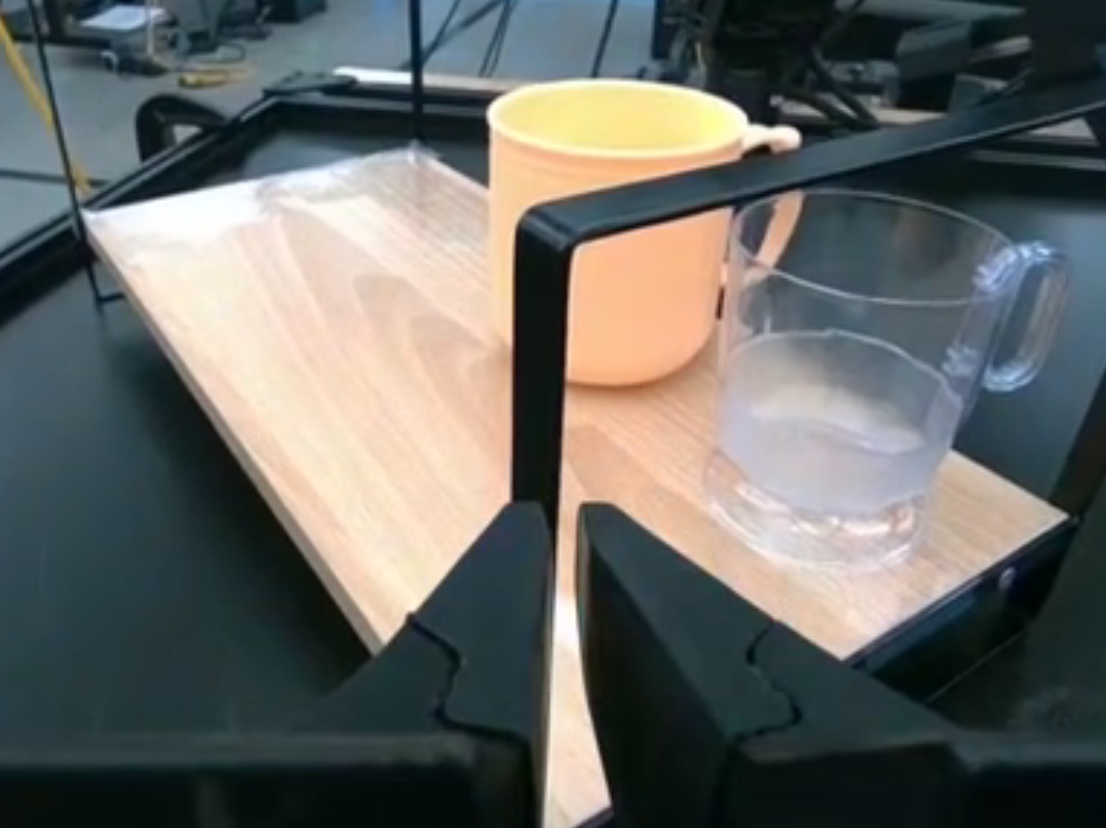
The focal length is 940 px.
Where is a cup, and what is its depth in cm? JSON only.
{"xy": [820, 418], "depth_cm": 25.3}
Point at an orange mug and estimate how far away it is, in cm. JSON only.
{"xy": [652, 290], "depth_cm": 31.5}
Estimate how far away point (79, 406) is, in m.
0.43
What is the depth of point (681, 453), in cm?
31.3
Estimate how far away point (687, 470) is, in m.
0.31
